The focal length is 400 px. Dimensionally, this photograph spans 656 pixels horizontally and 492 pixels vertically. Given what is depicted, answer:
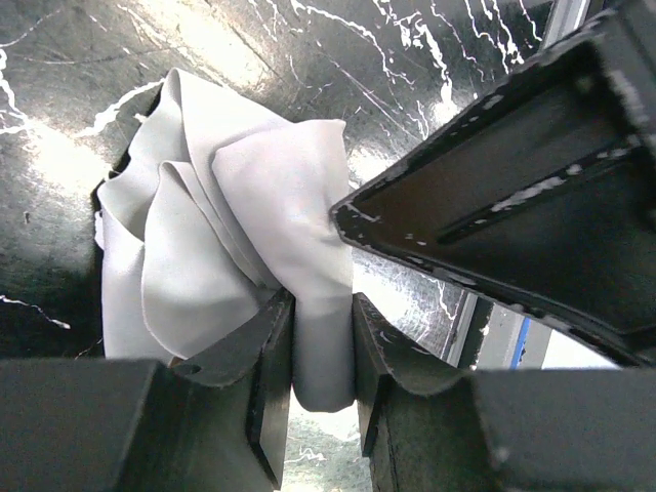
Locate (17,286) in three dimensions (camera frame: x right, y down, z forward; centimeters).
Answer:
(-7.9, 0.9, 10.0)

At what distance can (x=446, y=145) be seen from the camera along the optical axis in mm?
98

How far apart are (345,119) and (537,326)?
0.854ft

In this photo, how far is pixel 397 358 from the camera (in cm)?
8.5

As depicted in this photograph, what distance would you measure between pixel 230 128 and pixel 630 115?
0.105m

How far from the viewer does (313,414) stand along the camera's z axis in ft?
0.578

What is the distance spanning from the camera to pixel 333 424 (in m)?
0.185

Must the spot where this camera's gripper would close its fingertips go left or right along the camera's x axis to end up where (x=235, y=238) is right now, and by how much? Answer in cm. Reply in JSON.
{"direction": "left", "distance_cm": 2.9}

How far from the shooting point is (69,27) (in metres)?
0.100

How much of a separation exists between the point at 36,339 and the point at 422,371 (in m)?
0.099

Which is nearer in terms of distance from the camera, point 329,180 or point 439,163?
point 439,163

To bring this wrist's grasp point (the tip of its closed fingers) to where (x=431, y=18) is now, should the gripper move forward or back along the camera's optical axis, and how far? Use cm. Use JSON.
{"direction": "forward", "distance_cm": 4.5}

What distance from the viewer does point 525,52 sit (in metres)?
0.264

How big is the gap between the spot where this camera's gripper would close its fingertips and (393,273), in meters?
0.061

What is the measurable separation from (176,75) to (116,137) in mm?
26

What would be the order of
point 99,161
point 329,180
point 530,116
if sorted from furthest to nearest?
point 329,180
point 99,161
point 530,116

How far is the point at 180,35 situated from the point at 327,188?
6.4 centimetres

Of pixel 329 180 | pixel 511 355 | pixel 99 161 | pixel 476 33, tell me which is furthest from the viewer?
pixel 511 355

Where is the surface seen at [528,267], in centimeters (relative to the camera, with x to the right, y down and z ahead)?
(4.8, 0.4, 9.6)

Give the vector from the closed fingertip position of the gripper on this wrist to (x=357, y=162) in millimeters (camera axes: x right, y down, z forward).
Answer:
(14, -57, 24)

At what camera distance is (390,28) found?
176mm

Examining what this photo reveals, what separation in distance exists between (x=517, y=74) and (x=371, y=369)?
68mm

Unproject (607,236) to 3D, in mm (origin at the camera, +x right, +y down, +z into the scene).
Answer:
(60, -3, 85)

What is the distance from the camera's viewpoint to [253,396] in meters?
0.066

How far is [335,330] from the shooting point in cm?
12.8

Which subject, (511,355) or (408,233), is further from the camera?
(511,355)
